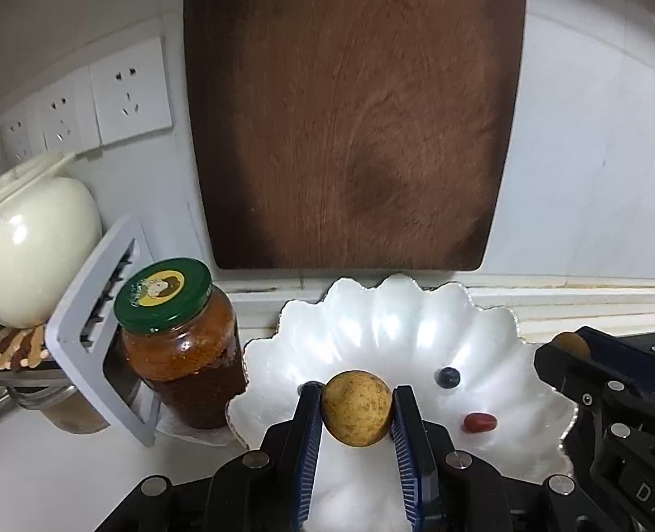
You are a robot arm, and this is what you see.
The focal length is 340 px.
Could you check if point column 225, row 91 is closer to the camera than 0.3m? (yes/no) Yes.
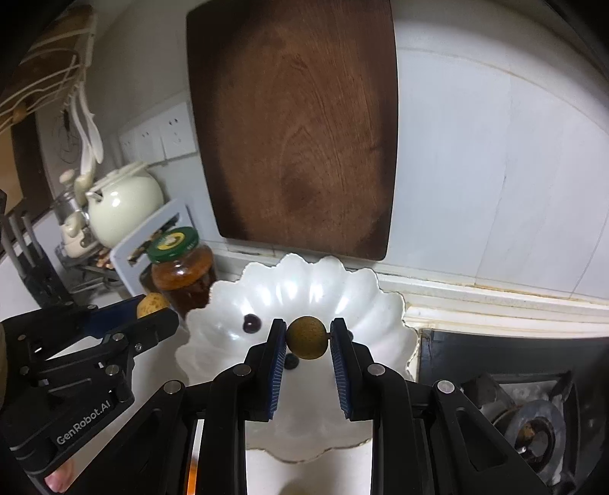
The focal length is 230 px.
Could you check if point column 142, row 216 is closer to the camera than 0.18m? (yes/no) No.
